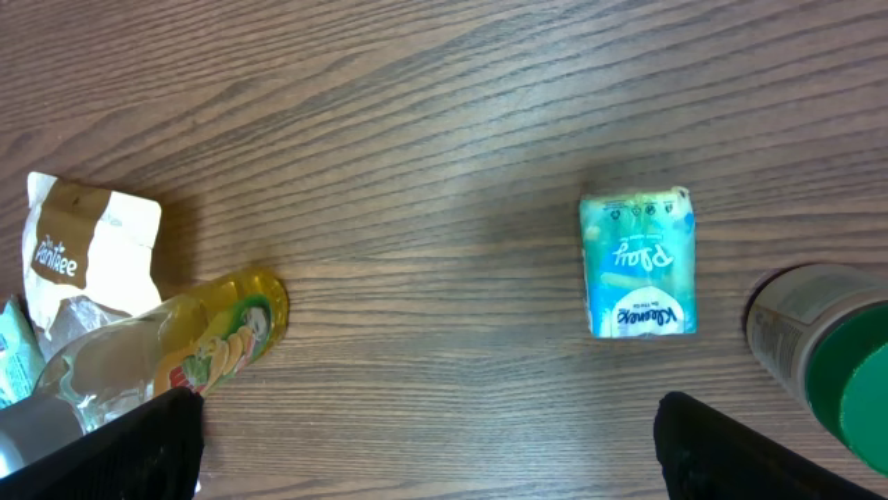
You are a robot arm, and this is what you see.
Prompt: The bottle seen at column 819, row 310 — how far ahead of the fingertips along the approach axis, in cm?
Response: 9.1

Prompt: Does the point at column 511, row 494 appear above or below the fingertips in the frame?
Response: below

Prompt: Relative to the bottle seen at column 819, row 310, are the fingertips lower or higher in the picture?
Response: lower

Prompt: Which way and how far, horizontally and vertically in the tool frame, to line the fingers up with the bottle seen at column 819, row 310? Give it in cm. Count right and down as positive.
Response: (16.2, 3.2)

